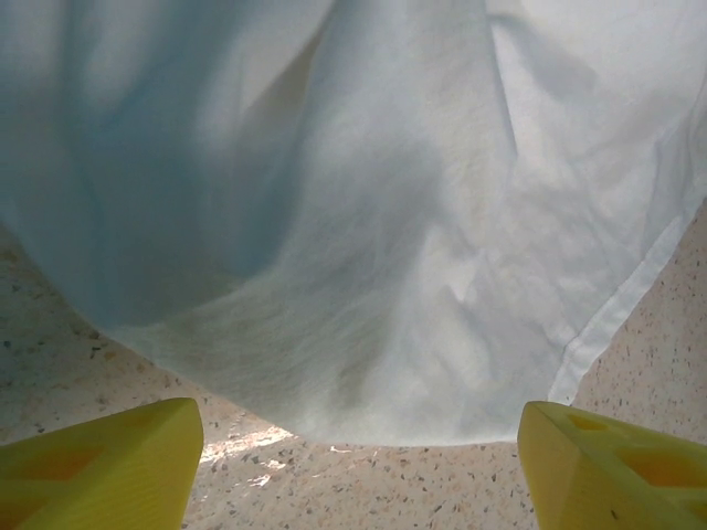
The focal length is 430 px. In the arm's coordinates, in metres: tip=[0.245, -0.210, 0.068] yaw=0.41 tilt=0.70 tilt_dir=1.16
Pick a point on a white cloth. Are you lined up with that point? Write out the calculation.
White cloth: at (379, 220)
Where the gripper would land, going straight down: (270, 365)
Error right in the image ≈ 0.041 m
Error up in the image ≈ 0.050 m
Image right, in the arm's axes = (cos(yaw), sin(yaw)) = (cos(0.41), sin(0.41)) = (0.917, 0.399)
Image up, in the arm's axes = (-sin(yaw), cos(yaw)) = (-0.399, 0.917)
Move = error right × image right + error up × image up = 0.041 × (0.917, 0.399) + 0.050 × (-0.399, 0.917) = (0.018, 0.062) m
Target = tip + move = (0.245, -0.210) + (0.018, 0.062) = (0.263, -0.148) m
Length of the move = √(0.018² + 0.062²) = 0.065 m
Lined up (within 0.02 m)? 0.065 ≥ 0.02, so no
